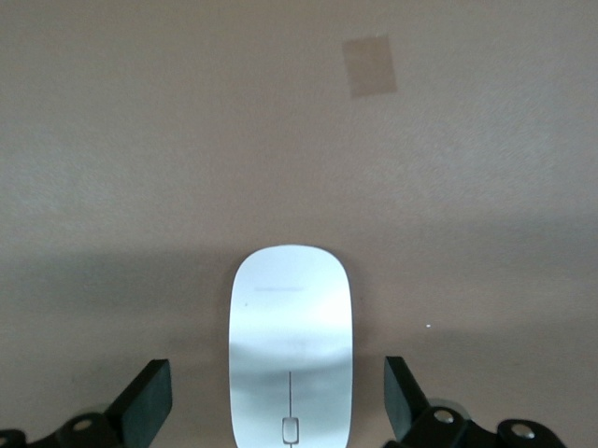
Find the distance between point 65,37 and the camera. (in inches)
7.3 inches
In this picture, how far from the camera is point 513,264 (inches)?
7.3 inches
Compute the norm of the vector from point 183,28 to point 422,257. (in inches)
6.7 inches
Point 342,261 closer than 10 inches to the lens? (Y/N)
Y
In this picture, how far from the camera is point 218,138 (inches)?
7.3 inches
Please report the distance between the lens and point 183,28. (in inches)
7.2 inches
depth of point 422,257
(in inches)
7.3 inches
